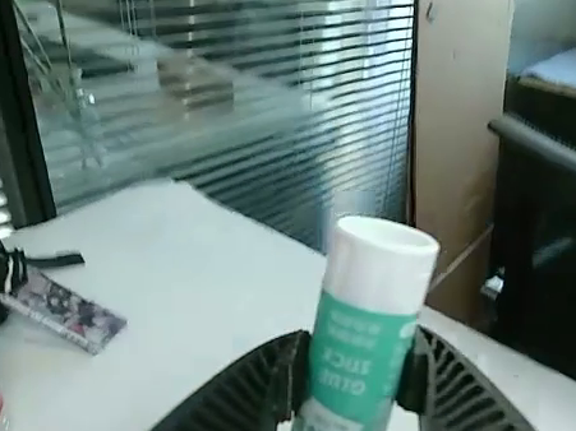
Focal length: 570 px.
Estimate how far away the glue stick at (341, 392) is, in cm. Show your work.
Actual span ~ 2.0 cm
Edge pixels: (308, 385), (392, 403)
Apparent span = sqrt((392 - 308)**2 + (403 - 385)**2) = 86 px
Distance from the camera = focal length * actual span / apparent span = 570 * 2.0 / 86 = 13.3 cm
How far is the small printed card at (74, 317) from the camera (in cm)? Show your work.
Actual span ~ 9.2 cm
Edge pixels: (20, 287), (111, 338)
Apparent span = sqrt((111 - 20)**2 + (338 - 287)**2) = 104 px
Distance from the camera = focal length * actual span / apparent span = 570 * 9.2 / 104 = 50.4 cm
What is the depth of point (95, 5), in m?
0.668
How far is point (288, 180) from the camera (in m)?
1.045
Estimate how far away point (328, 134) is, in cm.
108.9
